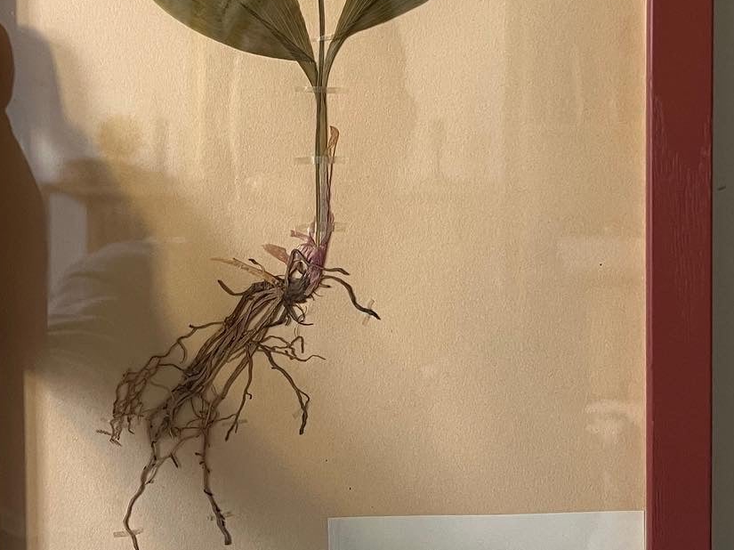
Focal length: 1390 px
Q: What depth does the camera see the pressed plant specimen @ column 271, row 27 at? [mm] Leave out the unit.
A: 500
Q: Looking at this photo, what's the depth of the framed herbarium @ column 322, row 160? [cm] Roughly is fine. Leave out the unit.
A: 50
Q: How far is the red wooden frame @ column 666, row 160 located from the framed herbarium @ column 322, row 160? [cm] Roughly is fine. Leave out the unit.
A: 12
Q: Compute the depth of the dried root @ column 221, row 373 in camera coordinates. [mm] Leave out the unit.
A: 507
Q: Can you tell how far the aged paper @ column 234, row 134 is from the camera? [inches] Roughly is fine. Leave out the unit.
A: 20
